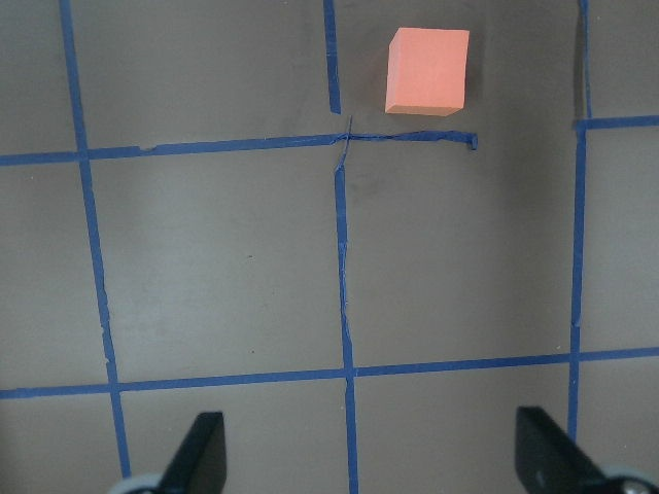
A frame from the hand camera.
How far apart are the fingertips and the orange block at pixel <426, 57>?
approximately 327 mm

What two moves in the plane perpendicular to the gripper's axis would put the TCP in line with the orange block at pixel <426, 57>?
64 mm right / 191 mm up

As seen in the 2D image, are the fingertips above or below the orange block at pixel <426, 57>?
below

